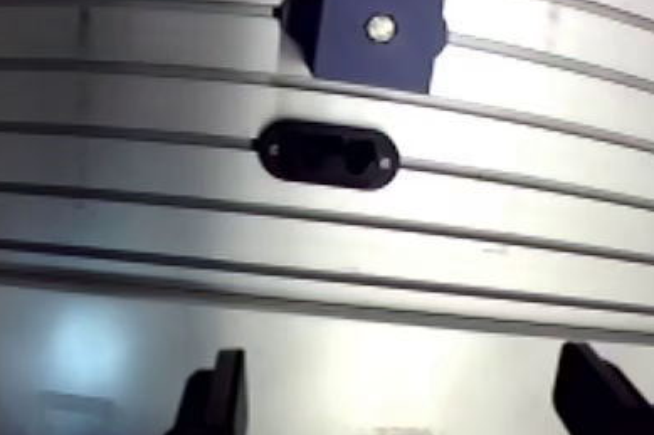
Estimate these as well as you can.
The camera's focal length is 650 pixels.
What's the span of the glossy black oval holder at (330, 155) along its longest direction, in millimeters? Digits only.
110
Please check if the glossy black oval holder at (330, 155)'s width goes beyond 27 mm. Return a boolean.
True
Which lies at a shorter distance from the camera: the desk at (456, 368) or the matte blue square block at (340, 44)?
matte blue square block
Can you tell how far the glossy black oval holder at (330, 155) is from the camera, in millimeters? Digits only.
457
